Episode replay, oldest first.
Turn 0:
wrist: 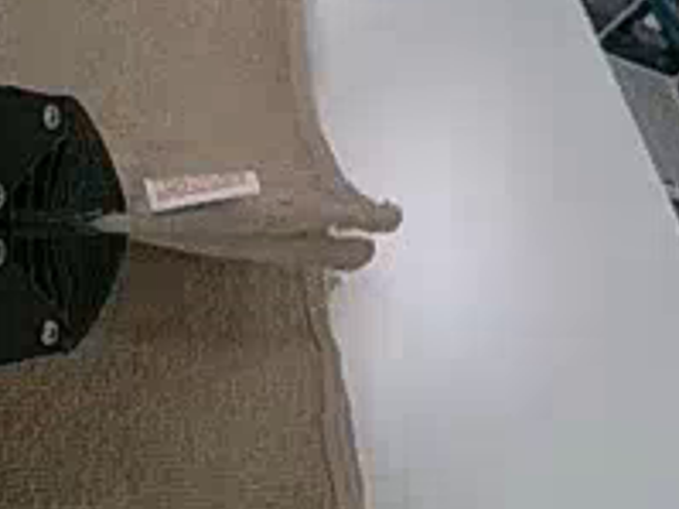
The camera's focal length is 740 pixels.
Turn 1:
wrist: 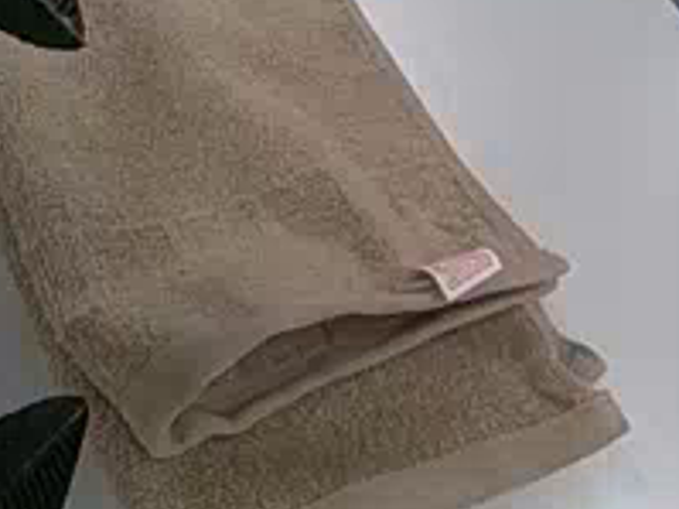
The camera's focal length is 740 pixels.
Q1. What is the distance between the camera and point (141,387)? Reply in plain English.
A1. Depth: 19.5 centimetres.

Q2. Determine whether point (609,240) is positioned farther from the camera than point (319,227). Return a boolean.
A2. True

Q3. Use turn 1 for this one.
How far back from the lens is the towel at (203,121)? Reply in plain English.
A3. Depth: 27.7 centimetres.

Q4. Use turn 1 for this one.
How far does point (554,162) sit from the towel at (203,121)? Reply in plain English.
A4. Just about 16.5 centimetres.

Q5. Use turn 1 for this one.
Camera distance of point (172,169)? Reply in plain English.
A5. About 25.8 centimetres from the camera.

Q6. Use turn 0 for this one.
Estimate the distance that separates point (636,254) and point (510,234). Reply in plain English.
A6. About 9.6 centimetres.

